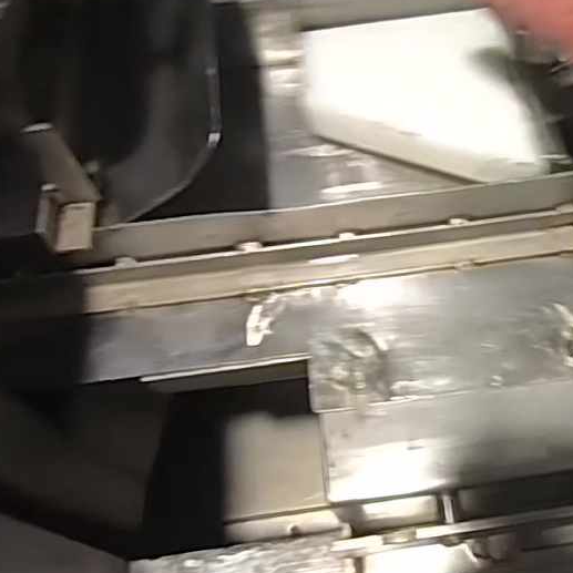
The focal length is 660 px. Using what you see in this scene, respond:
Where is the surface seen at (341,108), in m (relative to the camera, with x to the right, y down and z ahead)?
(0.050, -0.139, 0.544)

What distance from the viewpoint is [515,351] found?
1.503 feet

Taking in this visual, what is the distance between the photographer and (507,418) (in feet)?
1.407

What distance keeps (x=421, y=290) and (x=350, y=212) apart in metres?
0.081

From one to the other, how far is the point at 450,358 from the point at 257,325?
0.144 meters

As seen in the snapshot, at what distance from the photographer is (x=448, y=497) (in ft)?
1.390

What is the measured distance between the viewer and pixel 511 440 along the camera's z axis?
42.6 cm

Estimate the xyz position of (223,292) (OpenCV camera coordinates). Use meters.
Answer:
(-0.042, 0.007, 0.526)

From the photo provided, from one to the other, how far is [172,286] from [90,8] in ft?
0.755

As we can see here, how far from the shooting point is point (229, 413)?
34.93 inches

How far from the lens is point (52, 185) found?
0.488m

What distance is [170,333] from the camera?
1.699 ft

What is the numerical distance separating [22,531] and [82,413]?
0.180 meters

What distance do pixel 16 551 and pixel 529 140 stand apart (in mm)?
431

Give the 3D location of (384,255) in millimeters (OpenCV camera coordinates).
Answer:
(79, -22, 508)

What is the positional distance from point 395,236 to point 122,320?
0.710ft

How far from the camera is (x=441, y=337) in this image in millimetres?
483

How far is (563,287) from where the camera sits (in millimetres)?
470
